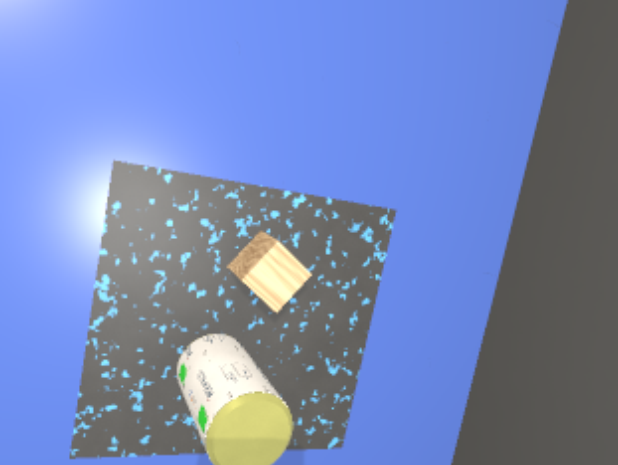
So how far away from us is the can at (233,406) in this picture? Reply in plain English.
365 mm or so.
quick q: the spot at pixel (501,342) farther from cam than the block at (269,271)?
yep
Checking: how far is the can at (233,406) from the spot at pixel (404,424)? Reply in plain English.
Roughly 295 mm in a straight line.
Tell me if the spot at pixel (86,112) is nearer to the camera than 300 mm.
nope
